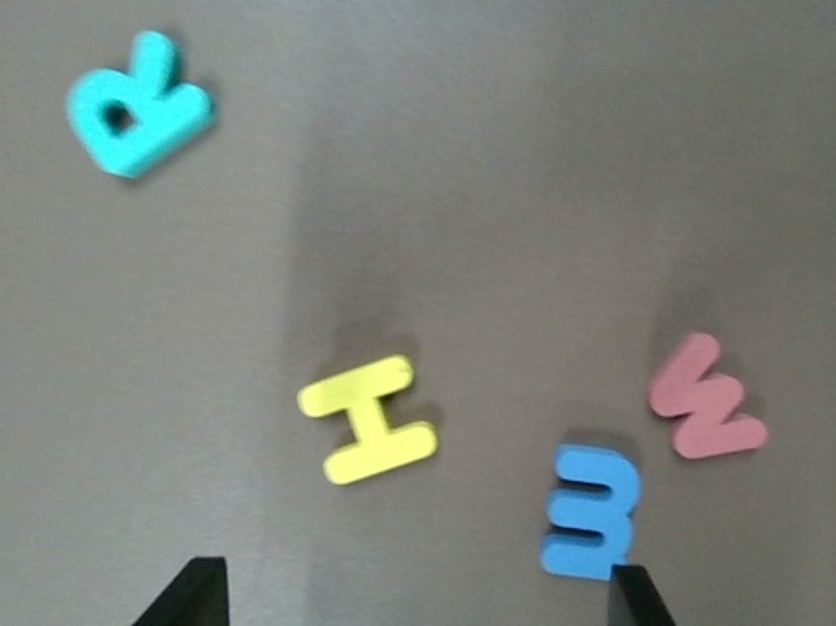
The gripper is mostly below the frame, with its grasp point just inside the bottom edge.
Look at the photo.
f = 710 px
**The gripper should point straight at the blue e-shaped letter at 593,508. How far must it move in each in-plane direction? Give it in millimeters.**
Right 47 millimetres / up 11 millimetres.

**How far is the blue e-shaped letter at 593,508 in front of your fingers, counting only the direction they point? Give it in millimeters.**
About 35 millimetres.

